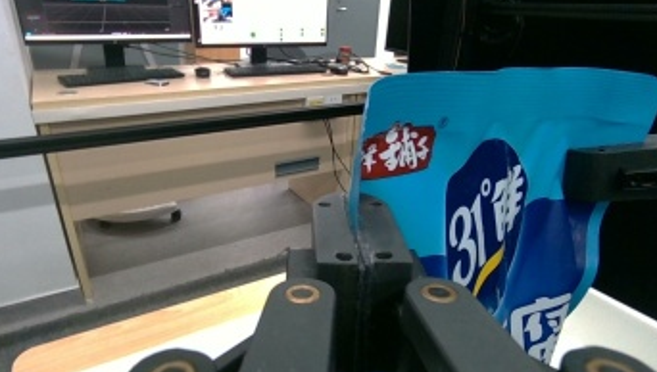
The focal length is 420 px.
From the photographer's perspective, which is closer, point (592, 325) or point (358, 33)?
point (592, 325)

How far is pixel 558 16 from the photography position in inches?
52.59

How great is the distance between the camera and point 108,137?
3.404 ft

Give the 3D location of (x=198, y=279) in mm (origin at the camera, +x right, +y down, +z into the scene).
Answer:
(-523, 374, 1633)

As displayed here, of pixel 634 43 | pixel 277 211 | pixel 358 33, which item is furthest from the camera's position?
pixel 358 33

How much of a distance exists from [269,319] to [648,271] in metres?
1.55

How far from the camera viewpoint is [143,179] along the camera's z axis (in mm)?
1461

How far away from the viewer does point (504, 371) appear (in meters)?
0.05

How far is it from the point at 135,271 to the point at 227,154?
622 mm

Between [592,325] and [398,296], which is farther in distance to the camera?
[592,325]

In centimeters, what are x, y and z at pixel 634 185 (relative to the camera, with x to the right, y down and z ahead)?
(13.4, 0.0, 19.1)

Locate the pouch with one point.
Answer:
(494,225)

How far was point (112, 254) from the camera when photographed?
1754 millimetres

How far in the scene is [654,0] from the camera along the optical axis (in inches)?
46.04

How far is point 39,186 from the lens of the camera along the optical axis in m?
1.25

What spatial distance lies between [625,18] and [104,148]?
158.7 centimetres

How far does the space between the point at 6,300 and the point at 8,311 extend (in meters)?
0.05

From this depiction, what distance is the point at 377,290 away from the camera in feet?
0.26
